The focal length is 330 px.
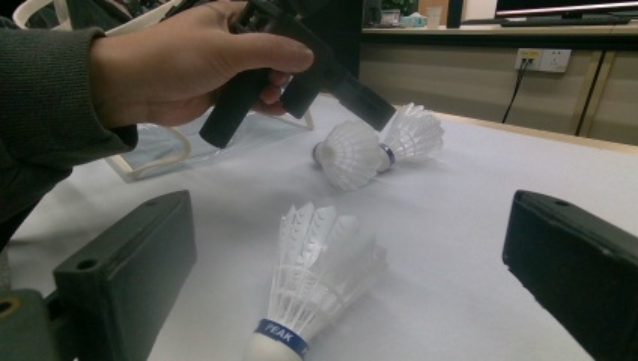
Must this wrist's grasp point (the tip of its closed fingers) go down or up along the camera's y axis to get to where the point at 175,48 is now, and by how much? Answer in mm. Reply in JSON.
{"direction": "up", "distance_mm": 84}

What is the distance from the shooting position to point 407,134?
32.8cm

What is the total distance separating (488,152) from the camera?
0.36m

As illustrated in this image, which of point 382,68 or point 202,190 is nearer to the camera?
point 202,190

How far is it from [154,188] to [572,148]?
1.473 ft

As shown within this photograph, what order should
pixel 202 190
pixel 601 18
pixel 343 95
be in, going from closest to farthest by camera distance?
1. pixel 343 95
2. pixel 202 190
3. pixel 601 18

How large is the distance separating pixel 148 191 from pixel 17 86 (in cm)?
15.6

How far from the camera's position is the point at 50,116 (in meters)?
0.18

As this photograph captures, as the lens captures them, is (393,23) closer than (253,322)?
No

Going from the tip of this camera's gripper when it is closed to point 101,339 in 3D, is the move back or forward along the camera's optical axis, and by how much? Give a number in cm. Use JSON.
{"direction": "back", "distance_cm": 5.5}

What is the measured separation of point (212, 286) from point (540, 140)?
1.297 ft

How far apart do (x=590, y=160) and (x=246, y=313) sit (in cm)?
36.5

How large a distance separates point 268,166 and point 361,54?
1662mm

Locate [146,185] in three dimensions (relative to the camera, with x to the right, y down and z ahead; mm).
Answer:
(-174, 6, 331)

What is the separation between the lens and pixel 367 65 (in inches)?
72.36

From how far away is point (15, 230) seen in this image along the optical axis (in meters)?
0.25

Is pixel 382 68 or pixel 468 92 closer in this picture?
pixel 468 92

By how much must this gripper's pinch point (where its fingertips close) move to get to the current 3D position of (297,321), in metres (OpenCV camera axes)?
(-0.018, 0.055, 0.030)

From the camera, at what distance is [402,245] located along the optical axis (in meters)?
0.23

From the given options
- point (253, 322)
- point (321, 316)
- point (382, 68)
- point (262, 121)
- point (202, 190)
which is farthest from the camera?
point (382, 68)

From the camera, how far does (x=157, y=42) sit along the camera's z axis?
19.4cm

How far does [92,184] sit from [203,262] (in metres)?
0.21

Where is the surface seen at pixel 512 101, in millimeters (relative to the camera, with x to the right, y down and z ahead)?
(830, -335, 1389)

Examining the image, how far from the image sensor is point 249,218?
10.50 inches

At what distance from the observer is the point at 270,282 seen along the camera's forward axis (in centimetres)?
20.1

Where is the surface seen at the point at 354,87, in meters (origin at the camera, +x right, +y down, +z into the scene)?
(0.025, -0.065, 0.230)

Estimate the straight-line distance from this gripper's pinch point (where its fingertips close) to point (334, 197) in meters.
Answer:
0.18
